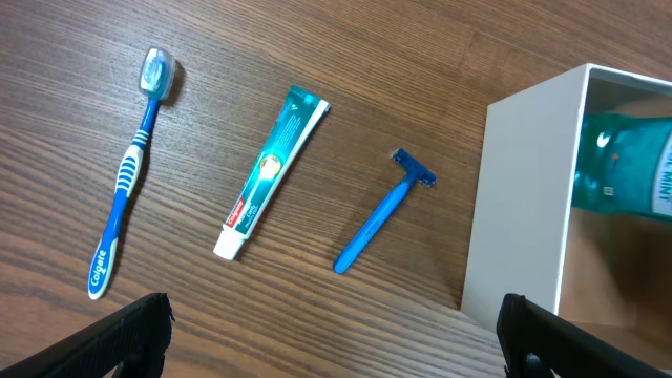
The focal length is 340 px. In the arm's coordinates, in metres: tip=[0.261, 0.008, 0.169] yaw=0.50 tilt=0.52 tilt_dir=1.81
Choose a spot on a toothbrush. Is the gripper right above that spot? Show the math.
Toothbrush: at (158, 72)
Spot straight below the gripper: (302, 241)
Error right in the picture ≈ -0.105 m
Error up in the picture ≈ 0.120 m
Picture right, in the arm's axes = (cos(yaw), sin(yaw)) = (cos(0.50), sin(0.50)) = (0.878, 0.479)
Picture up, in the arm's axes = (-sin(yaw), cos(yaw)) = (-0.479, 0.878)
Move = error right × picture right + error up × picture up = -0.105 × (0.878, 0.479) + 0.120 × (-0.479, 0.878) = (-0.150, 0.055) m
Goal = tip + move = (0.261, 0.008) + (-0.150, 0.055) = (0.111, 0.063) m
Length of the move = √((-0.150)² + 0.055²) = 0.160 m
Lined up (within 0.02 m)? 0.160 ≥ 0.02, so no
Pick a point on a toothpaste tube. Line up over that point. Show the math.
Toothpaste tube: at (305, 109)
Spot straight below the gripper: (302, 241)
Error right in the picture ≈ 0.000 m
Error up in the picture ≈ 0.102 m
Picture right, in the arm's axes = (cos(yaw), sin(yaw)) = (cos(0.50), sin(0.50)) = (0.878, 0.479)
Picture up, in the arm's axes = (-sin(yaw), cos(yaw)) = (-0.479, 0.878)
Move = error right × picture right + error up × picture up = 0.000 × (0.878, 0.479) + 0.102 × (-0.479, 0.878) = (-0.049, 0.090) m
Goal = tip + move = (0.261, 0.008) + (-0.049, 0.090) = (0.212, 0.098) m
Length of the move = √((-0.049)² + 0.090²) = 0.102 m
Lined up before moving (within 0.02 m)? 0.102 ≥ 0.02, so no
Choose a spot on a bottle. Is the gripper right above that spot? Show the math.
Bottle: at (624, 159)
Spot straight below the gripper: (302, 241)
Error right in the picture ≈ 0.201 m
Error up in the picture ≈ 0.061 m
Picture right, in the arm's axes = (cos(yaw), sin(yaw)) = (cos(0.50), sin(0.50)) = (0.878, 0.479)
Picture up, in the arm's axes = (-sin(yaw), cos(yaw)) = (-0.479, 0.878)
Move = error right × picture right + error up × picture up = 0.201 × (0.878, 0.479) + 0.061 × (-0.479, 0.878) = (0.147, 0.150) m
Goal = tip + move = (0.261, 0.008) + (0.147, 0.150) = (0.408, 0.158) m
Length of the move = √(0.147² + 0.150²) = 0.210 m
Lined up (within 0.02 m)? 0.210 ≥ 0.02, so no
